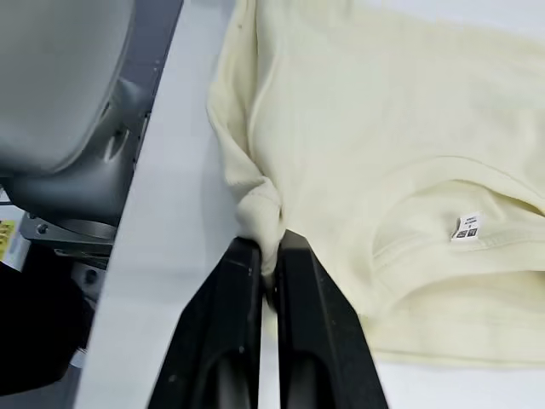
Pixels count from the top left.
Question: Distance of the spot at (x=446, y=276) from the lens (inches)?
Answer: Approximately 5.4 inches

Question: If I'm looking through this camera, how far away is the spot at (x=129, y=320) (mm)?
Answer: Approximately 129 millimeters

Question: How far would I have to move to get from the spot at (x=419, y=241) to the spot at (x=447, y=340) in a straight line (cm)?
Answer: Approximately 5.4 centimeters

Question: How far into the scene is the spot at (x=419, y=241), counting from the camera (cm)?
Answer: Approximately 13.9 centimeters

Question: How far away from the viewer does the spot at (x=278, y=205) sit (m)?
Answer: Approximately 0.097 meters

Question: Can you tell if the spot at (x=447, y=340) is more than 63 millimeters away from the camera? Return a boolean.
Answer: True

